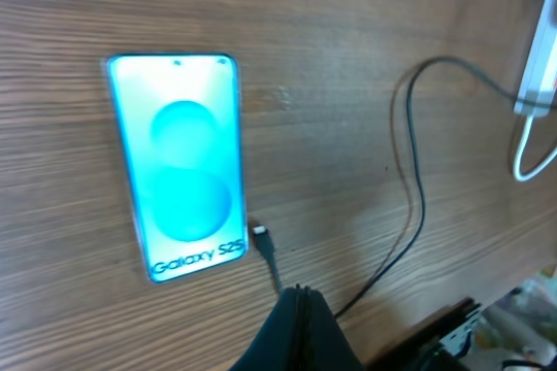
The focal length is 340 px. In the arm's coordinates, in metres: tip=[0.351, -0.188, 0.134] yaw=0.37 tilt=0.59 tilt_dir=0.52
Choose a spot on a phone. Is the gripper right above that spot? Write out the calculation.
Phone: at (175, 89)
Going straight down, the gripper lands at: (178, 171)
Offset right in the picture: about 0.005 m
Offset up in the picture: about 0.048 m
Picture right, in the arm's axes = (cos(yaw), sin(yaw)) = (cos(0.37), sin(0.37)) = (0.932, 0.362)
Picture up, in the arm's axes = (-sin(yaw), cos(yaw)) = (-0.362, 0.932)
Move = offset right * picture right + offset up * picture up = 0.005 * (0.932, 0.362) + 0.048 * (-0.362, 0.932) = (-0.013, 0.047) m
Target = tip + move = (0.351, -0.188) + (-0.013, 0.047) = (0.338, -0.141) m
Length of the move = sqrt((-0.013)^2 + 0.047^2) = 0.049 m
Lined up (within 0.02 m)? 0.049 >= 0.02, so no
